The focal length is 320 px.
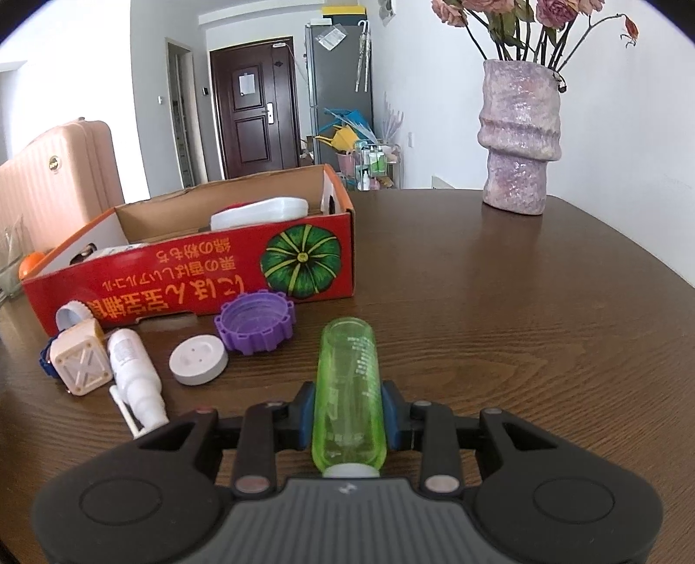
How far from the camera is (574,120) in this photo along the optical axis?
1.496 ft

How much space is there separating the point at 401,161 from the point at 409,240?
178.1 cm

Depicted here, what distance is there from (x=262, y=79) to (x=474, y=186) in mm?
4149

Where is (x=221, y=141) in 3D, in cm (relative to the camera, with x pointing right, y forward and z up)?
(-186.0, 396.4, 251.0)

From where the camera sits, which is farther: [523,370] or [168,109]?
[168,109]

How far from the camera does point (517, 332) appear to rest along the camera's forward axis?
0.215m

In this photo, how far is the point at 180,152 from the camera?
2.895m

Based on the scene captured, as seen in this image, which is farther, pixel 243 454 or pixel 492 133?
pixel 492 133

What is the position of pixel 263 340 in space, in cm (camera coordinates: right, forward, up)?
(-5.4, 20.0, -1.7)

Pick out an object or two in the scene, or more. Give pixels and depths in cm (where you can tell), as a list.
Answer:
- white disc [198,361]: 19.3 cm
- beige cube [80,364]: 16.6 cm
- purple vase [519,139]: 36.7 cm
- white spray bottle [134,372]: 16.0 cm
- red cardboard box [187,277]: 22.5 cm
- green transparent bottle [347,382]

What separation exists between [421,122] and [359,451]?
1706mm

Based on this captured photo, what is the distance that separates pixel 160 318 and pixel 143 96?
302.0cm

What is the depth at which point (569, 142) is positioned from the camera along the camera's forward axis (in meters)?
0.495

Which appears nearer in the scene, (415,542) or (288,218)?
(415,542)

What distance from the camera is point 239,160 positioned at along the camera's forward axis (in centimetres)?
420.8

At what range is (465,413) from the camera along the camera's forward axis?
0.535 feet

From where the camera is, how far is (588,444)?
0.432ft

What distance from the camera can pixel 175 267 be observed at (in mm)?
218
